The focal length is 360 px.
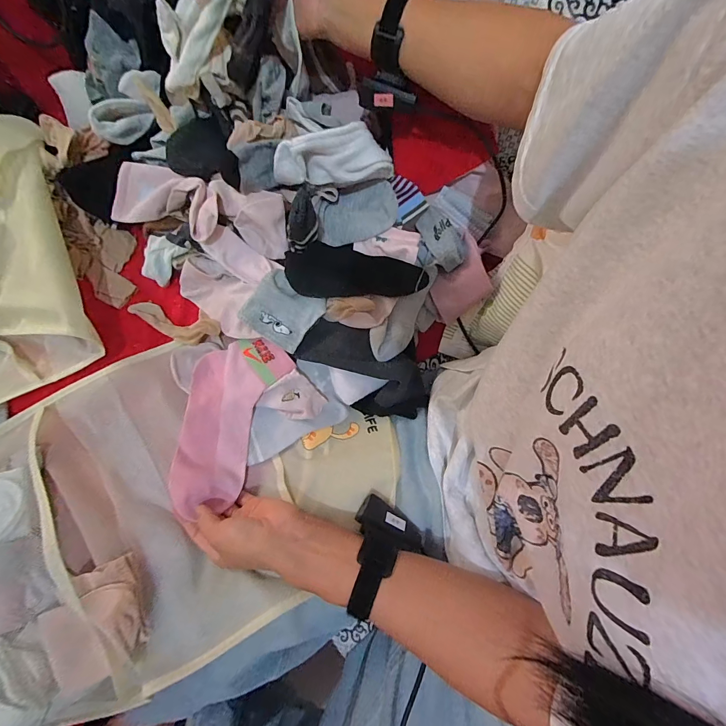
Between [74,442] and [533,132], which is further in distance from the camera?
[74,442]

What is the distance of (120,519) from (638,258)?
1.770 ft

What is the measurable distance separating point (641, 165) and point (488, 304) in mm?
324

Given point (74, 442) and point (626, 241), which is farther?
point (74, 442)

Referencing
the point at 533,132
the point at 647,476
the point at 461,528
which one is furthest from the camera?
the point at 461,528

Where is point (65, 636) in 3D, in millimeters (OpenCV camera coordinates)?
(-288, 264, 345)

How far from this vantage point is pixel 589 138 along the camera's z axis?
0.889ft

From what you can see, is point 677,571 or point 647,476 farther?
point 647,476

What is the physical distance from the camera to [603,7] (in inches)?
14.64

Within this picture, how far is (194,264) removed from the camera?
19.57 inches

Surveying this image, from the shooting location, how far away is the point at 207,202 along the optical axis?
440 millimetres

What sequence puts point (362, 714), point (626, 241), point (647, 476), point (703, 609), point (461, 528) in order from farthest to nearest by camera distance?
point (362, 714) → point (461, 528) → point (626, 241) → point (647, 476) → point (703, 609)

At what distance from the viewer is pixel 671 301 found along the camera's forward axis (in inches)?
6.68

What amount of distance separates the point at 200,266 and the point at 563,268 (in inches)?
17.78

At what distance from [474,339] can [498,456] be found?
262 millimetres

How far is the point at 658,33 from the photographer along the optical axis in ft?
0.652

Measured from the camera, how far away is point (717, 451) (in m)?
0.155

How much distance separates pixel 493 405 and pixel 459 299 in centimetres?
22.8

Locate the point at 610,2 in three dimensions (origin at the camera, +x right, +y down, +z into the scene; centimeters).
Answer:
(25.6, -37.4, 37.0)

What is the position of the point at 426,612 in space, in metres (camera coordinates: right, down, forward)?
(0.055, 0.213, 0.305)

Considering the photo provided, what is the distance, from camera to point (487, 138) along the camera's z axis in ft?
1.491

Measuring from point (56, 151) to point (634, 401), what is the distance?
715mm

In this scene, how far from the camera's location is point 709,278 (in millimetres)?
158
